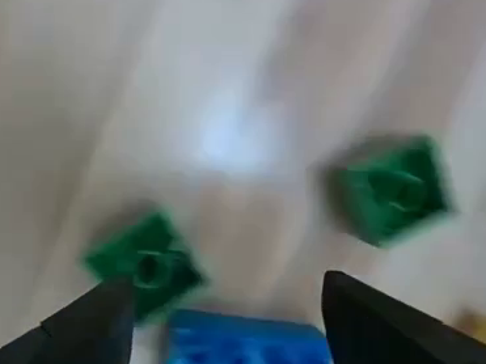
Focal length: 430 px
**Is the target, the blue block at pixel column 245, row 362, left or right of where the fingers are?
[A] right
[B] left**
A

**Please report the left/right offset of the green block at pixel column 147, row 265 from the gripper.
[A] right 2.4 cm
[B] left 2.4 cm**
B

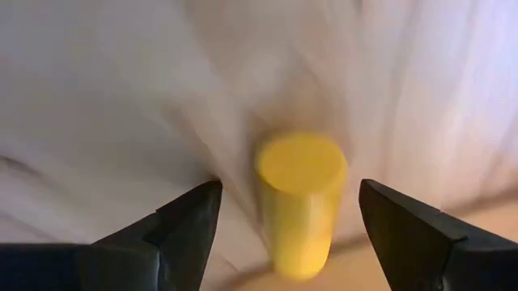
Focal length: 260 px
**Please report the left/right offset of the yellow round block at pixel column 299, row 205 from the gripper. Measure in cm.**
Right 0.2 cm

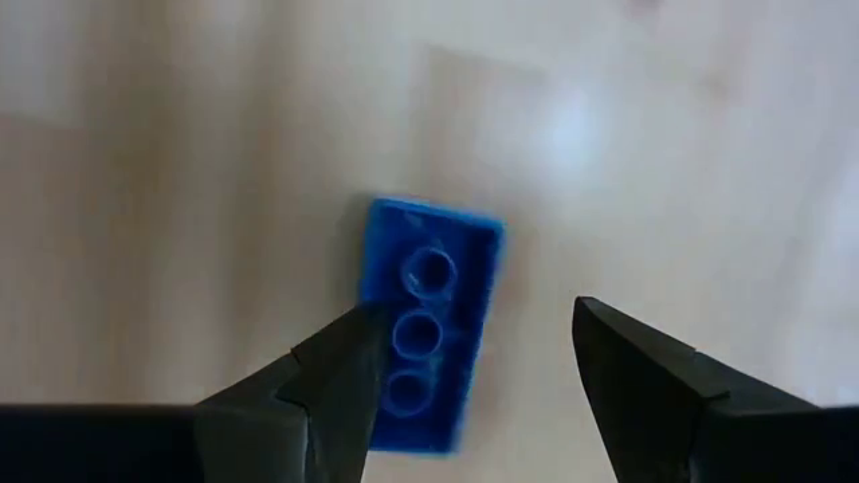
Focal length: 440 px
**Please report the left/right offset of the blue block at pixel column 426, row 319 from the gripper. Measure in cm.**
Left 1.3 cm

